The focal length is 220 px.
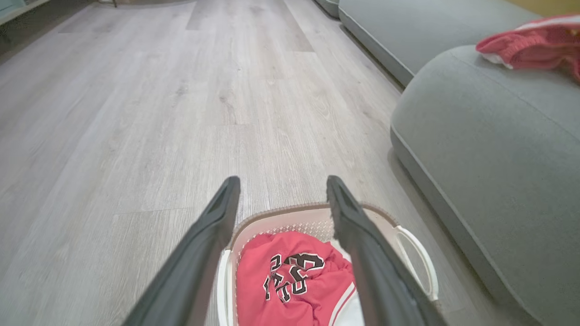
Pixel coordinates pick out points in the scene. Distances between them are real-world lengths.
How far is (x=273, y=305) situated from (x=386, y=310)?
356mm

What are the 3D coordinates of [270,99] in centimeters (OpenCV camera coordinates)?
(-6.9, -22.4, 88.2)

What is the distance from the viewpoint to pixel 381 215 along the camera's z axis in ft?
1.287

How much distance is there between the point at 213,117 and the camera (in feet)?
2.564

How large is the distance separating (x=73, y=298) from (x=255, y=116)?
65.2cm

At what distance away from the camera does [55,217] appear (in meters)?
0.498

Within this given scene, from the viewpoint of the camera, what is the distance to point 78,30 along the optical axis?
4.067ft

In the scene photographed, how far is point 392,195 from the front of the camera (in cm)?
60.9

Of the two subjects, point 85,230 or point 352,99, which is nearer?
point 85,230

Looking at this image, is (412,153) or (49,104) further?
(49,104)

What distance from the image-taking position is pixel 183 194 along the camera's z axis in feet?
1.852

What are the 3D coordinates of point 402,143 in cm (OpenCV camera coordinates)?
(30.2, -3.1, 58.2)

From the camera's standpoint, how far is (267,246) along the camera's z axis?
0.380 metres

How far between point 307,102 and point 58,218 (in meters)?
0.819

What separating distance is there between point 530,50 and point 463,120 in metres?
0.153

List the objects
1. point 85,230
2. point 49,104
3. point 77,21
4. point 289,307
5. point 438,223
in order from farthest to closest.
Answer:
1. point 77,21
2. point 49,104
3. point 438,223
4. point 85,230
5. point 289,307

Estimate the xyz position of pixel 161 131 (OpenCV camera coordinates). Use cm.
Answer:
(-41.4, -8.0, 71.8)

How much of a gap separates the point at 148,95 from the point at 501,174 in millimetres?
1054

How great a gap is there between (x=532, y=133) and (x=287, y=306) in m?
0.467

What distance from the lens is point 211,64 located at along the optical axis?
1.042 m

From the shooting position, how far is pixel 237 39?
4.195ft

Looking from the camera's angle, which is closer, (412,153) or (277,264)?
(277,264)

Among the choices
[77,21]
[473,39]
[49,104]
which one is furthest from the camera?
[77,21]
